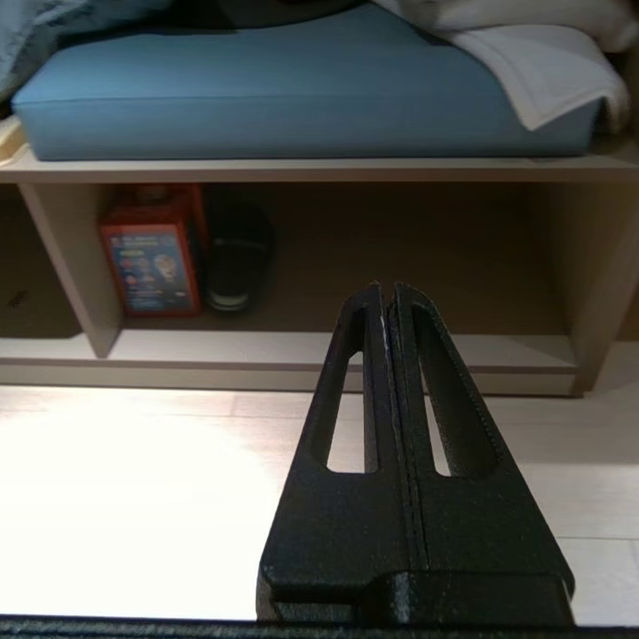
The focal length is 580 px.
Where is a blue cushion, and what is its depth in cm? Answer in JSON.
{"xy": [339, 85], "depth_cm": 68.4}
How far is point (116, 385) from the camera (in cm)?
101.5
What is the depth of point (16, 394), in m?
1.010
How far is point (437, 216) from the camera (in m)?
1.206
